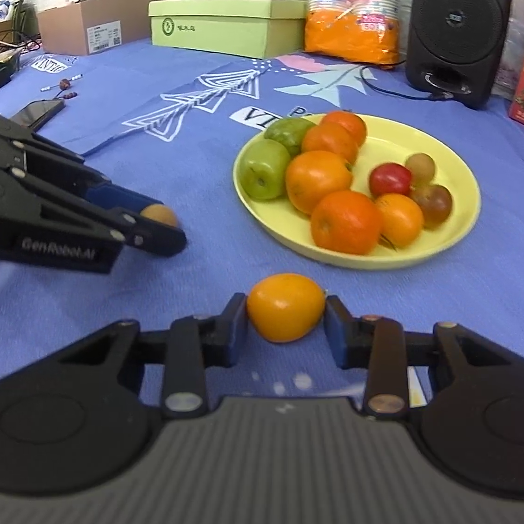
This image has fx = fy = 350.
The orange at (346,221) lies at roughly eighteen centimetres from the camera.
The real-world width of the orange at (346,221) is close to four centimetres.
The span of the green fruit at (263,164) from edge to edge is three centimetres.
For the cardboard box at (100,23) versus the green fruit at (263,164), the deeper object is the cardboard box.
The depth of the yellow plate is thirty centimetres.
